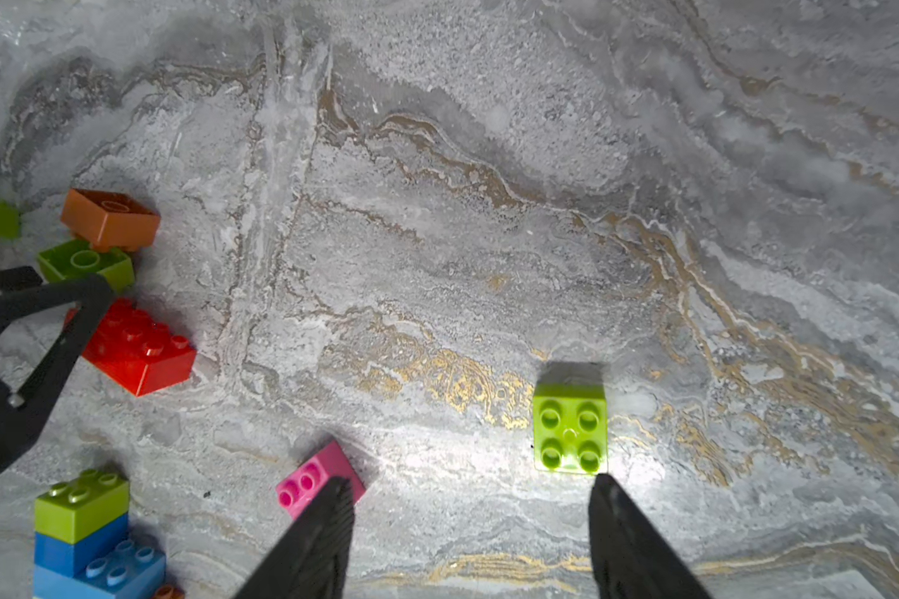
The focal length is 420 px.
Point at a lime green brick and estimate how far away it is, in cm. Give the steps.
Position in the image: (80, 505)
Edge pixels: (67, 482), (95, 530)
Size in pixels = √((95 - 67)² + (530 - 482)²) = 56 px
Physical size ≈ 3.2 cm
Distance from the camera = focal length × physical size / size in pixels = 420 × 3.2 / 56 = 24.0 cm
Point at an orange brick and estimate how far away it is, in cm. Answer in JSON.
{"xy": [105, 218], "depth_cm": 23.2}
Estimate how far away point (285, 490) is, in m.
0.22
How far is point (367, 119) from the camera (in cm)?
22.6
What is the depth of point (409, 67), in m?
0.22
